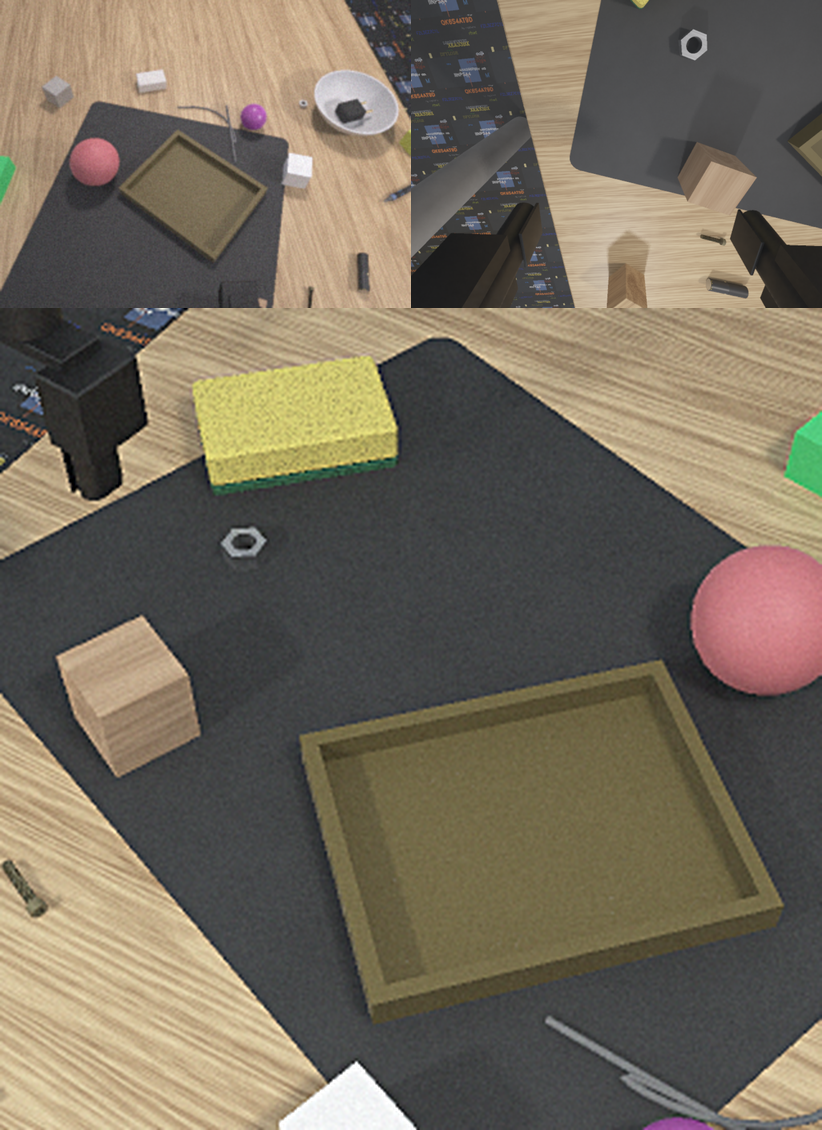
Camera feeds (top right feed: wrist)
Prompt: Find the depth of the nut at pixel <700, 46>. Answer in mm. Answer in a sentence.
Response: The camera sees the nut at pixel <700, 46> at a depth of 189 millimeters.

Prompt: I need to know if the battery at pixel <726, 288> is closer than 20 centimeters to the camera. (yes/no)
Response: no

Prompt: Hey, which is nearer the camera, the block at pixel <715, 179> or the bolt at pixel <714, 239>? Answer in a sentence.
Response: Checking the block at pixel <715, 179> against the bolt at pixel <714, 239>, the one with less depth is the block.

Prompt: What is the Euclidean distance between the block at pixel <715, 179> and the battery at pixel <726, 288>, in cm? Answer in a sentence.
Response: The Euclidean distance from the block at pixel <715, 179> to the battery at pixel <726, 288> measures 18.4 centimeters.

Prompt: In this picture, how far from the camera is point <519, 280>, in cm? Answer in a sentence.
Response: Point <519, 280> appears at a camera distance of 125.1 centimeters.

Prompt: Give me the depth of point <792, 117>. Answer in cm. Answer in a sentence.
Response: From where the picture was taken, point <792, 117> is about 21.8 centimeters away.

